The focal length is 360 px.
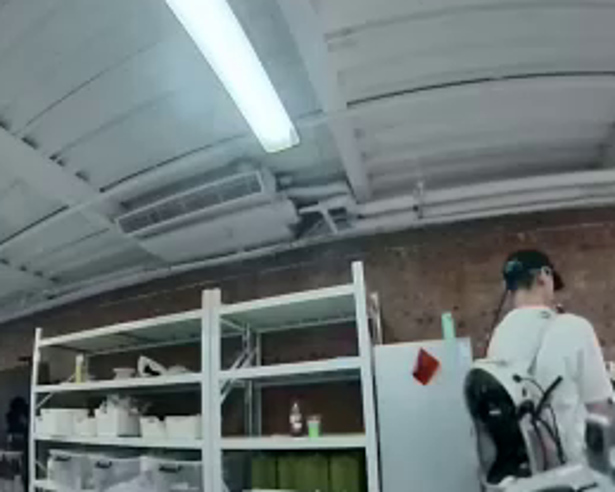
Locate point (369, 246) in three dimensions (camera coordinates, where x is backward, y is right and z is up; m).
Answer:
(-2.894, 0.493, 0.008)

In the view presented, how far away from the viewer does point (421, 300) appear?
2579 mm

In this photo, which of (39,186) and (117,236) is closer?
(39,186)

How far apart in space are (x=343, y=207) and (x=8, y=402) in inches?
167.85

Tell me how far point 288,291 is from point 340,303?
76.1 cm

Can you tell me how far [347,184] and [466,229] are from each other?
3.190ft

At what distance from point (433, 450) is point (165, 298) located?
2777 mm

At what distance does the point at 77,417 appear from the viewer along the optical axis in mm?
2413

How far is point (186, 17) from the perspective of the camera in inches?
50.70

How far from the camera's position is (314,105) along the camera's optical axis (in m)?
2.253

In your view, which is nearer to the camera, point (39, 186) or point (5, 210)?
point (39, 186)

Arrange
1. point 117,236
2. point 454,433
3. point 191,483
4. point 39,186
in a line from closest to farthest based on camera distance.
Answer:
point 454,433
point 191,483
point 39,186
point 117,236

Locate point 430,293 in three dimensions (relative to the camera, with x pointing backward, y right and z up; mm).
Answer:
(-2580, 916, -327)

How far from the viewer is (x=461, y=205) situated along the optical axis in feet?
8.185

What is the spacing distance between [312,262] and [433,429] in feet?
5.535

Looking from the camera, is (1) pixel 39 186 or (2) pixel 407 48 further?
(1) pixel 39 186

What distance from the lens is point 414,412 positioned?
170.0 cm

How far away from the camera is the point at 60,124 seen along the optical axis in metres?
2.080

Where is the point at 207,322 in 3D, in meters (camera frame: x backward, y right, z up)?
(-2.269, -0.659, -0.484)

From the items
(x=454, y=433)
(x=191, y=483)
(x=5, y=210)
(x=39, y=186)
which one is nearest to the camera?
(x=454, y=433)

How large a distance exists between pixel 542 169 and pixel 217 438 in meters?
3.197

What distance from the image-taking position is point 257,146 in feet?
8.320

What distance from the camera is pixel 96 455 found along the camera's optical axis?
6.750ft
